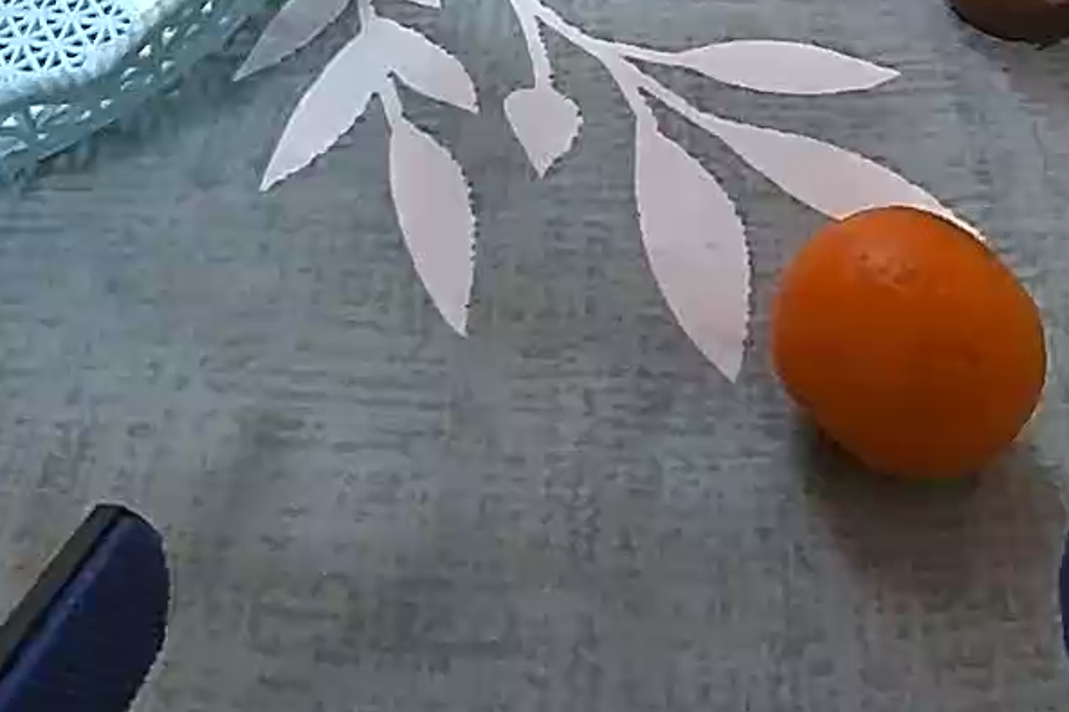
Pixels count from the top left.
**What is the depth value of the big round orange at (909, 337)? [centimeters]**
13.9

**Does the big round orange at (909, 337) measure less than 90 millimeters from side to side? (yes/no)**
Yes.

